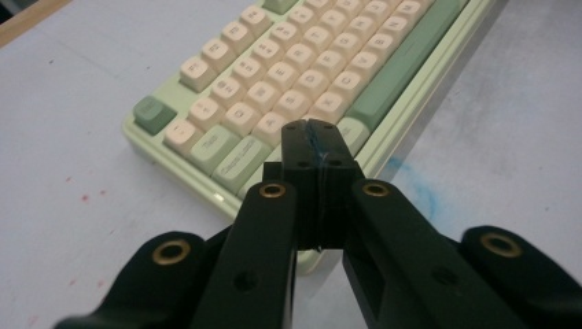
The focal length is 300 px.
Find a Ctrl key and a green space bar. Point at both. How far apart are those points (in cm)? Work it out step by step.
Ctrl key: at (154, 114), depth ≈ 17.0 cm
Green space bar: at (372, 104), depth ≈ 16.3 cm
Offset across the image ≈ 12.3 cm
Depth offset = 17.0 - 16.3 = 0.7 cm
Distance = √(offset across the image² + depth offset²) = √(12.3² + 0.7²) = 12.3 cm
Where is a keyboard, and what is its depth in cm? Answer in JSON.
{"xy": [342, 62], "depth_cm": 18.2}
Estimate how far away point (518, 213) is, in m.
0.151
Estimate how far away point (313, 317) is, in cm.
14.1
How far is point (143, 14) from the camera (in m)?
0.294
